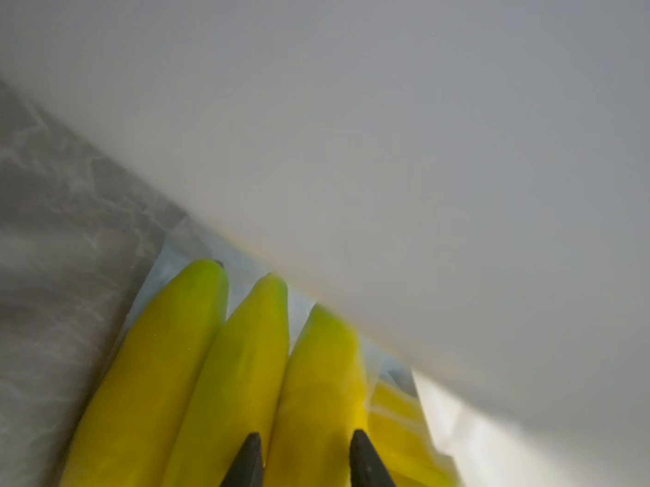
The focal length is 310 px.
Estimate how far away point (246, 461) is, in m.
0.080
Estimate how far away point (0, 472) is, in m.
0.087
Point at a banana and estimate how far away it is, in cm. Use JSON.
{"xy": [125, 436], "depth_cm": 9.7}
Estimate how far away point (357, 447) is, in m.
0.085
